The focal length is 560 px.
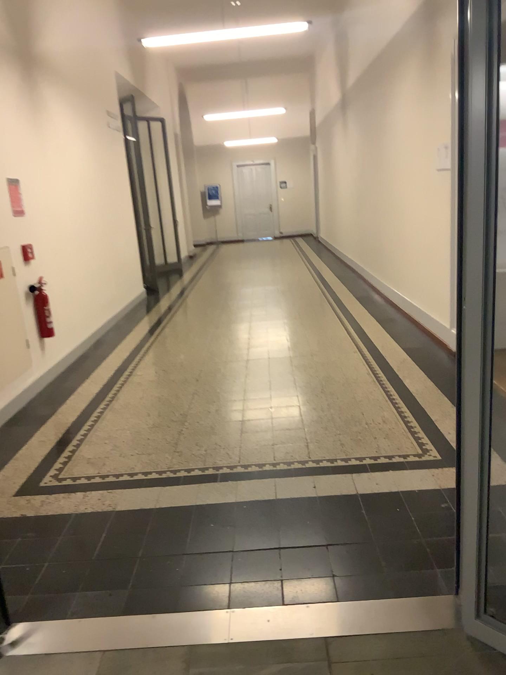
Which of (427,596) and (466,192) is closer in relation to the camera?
(466,192)

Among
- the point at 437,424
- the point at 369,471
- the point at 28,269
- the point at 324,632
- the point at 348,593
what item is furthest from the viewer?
the point at 28,269

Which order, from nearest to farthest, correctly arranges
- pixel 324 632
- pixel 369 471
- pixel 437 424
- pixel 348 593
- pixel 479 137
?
pixel 479 137 → pixel 324 632 → pixel 348 593 → pixel 369 471 → pixel 437 424

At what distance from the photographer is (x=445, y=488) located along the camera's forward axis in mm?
2740

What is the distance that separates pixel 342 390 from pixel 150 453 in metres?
1.57

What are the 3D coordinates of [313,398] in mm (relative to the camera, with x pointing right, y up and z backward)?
(451, -497, -4094)

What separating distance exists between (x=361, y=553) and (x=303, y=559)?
24 centimetres

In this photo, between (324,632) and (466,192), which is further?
(324,632)

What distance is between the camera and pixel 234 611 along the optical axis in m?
2.02

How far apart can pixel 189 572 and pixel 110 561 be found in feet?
1.21

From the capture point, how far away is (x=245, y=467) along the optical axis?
3135mm

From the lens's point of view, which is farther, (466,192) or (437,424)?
(437,424)

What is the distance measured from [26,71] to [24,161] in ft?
2.58

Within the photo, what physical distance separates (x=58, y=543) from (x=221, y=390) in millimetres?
1975

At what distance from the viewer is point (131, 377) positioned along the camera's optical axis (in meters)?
4.86

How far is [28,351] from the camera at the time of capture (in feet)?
15.1

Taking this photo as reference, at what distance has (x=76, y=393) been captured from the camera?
4629mm

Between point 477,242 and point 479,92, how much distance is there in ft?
1.29

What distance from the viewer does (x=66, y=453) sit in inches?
137

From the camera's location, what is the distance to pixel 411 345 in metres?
4.98

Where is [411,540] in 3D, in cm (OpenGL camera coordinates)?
(67, -89, -236)

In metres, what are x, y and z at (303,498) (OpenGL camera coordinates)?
(0.25, -0.84, -2.79)

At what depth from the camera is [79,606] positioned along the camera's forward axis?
2.14 meters
